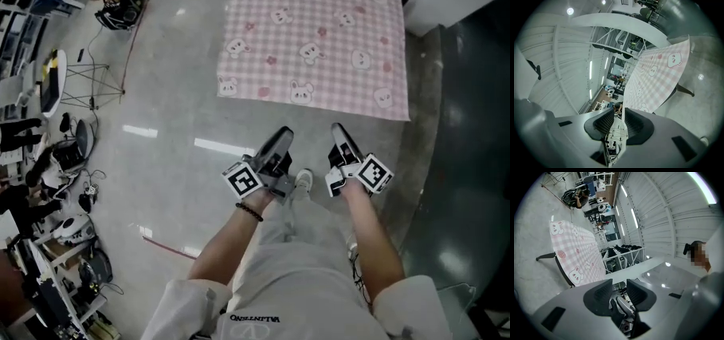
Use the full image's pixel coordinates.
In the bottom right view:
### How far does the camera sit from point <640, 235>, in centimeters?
293 cm

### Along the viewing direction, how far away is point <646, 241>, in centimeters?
261 cm

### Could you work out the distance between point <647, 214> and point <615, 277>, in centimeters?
300 cm

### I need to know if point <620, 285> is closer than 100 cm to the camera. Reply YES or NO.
NO

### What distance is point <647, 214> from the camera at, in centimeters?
180 cm

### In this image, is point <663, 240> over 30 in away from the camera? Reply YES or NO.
YES

